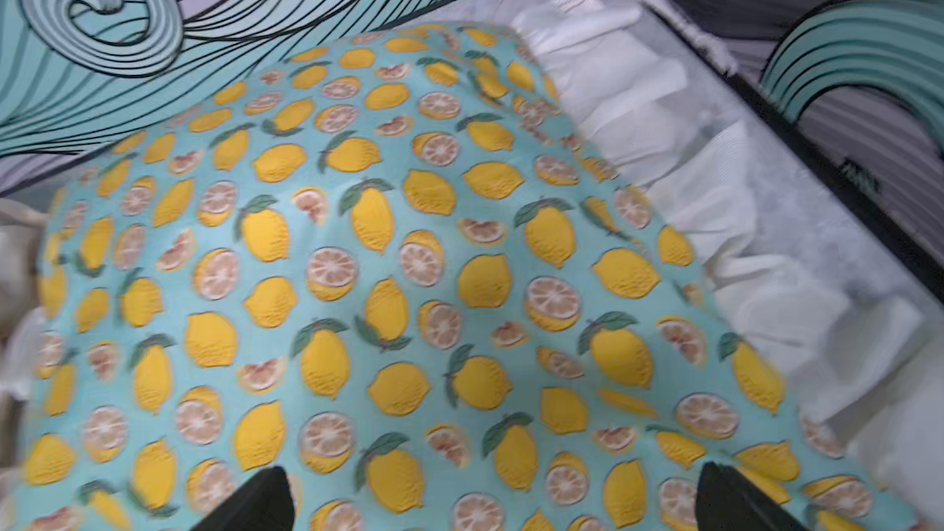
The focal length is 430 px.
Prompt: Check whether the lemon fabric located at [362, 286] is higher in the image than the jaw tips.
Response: yes

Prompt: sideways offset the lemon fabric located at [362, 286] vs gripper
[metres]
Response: 0.046m to the left

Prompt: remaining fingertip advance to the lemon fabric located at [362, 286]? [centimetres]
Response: 8.3cm

